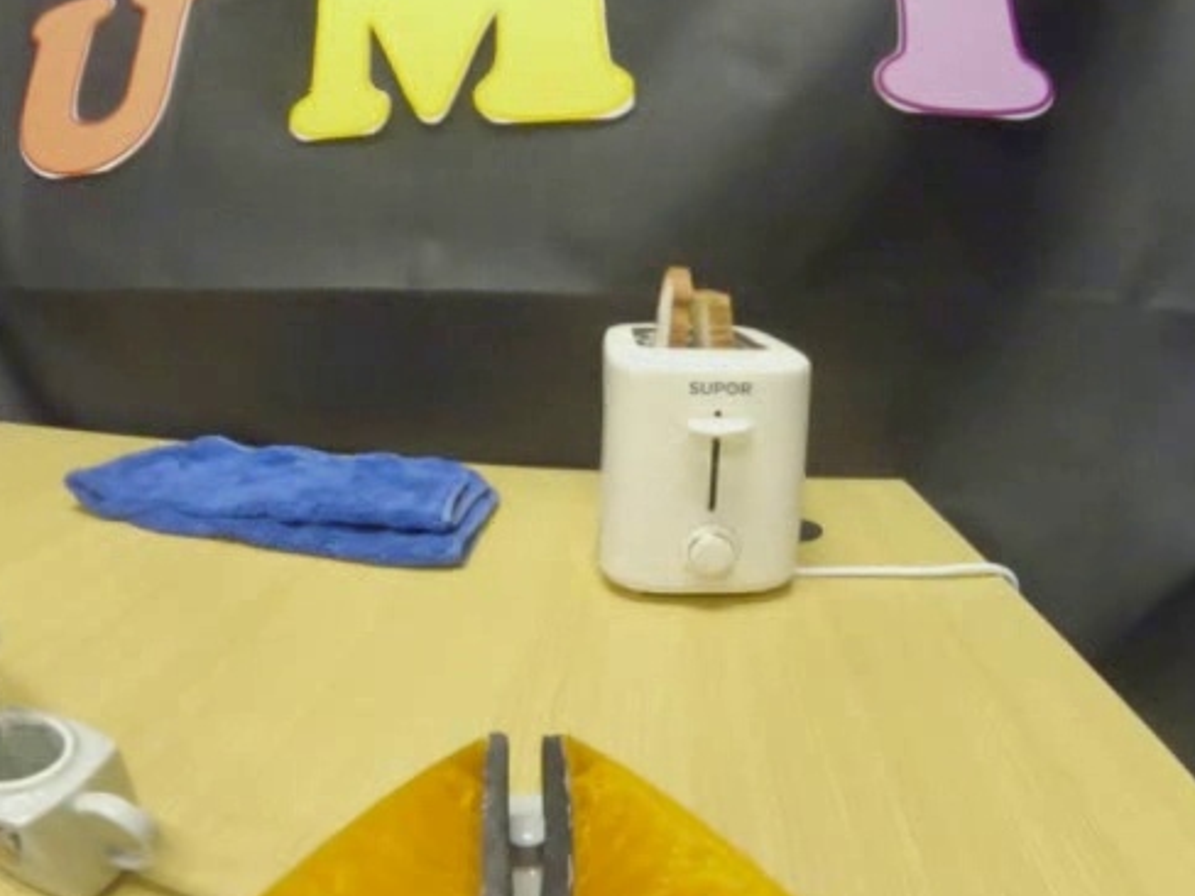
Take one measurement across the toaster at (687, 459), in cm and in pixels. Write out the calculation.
Real size ≈ 12.3 cm
Edges: (601, 457), (804, 462)
Size in pixels = sqrt((804 - 601)^2 + (462 - 457)^2) = 203 px
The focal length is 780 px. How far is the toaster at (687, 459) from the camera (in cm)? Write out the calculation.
Depth = focal length * real size / size in pixels = 780 * 12.3 / 203 = 47.3 cm
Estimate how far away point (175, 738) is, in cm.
29.9
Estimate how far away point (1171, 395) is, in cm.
53.2
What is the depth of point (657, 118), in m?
0.635
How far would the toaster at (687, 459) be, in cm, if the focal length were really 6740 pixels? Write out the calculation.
Depth = focal length * real size / size in pixels = 6740 * 12.3 / 203 = 408.4 cm
